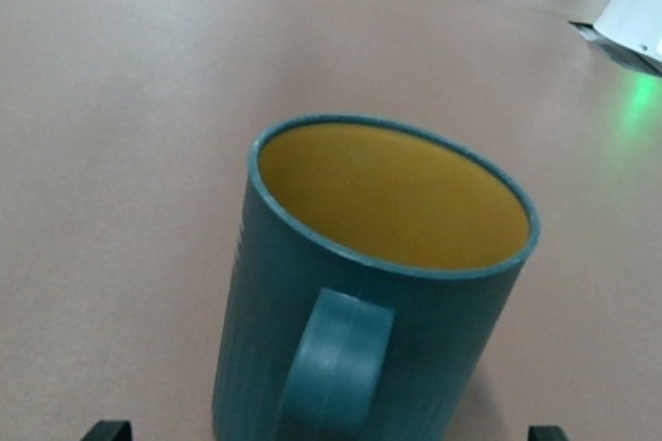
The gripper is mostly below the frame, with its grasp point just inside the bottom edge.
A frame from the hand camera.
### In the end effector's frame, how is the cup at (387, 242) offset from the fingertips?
right 1.4 cm; up 3.8 cm; forward 5.9 cm

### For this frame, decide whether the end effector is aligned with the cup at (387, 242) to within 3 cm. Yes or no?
no

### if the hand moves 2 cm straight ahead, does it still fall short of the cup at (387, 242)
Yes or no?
yes

